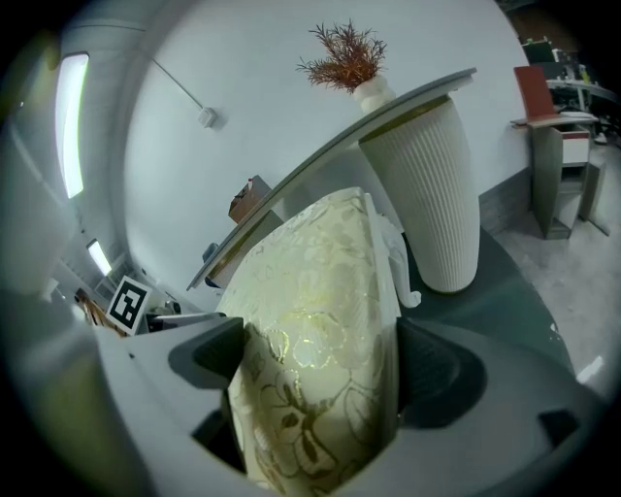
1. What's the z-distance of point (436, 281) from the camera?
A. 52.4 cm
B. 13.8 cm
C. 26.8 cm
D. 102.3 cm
A. 52.4 cm
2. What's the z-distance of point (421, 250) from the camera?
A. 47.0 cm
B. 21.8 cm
A. 47.0 cm
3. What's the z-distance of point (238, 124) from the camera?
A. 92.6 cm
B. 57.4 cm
B. 57.4 cm
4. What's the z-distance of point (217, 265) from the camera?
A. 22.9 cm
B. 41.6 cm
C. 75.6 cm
B. 41.6 cm
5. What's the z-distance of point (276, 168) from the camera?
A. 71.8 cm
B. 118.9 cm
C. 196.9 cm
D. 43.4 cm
A. 71.8 cm
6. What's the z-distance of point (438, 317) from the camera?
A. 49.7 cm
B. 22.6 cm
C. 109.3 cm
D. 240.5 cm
A. 49.7 cm
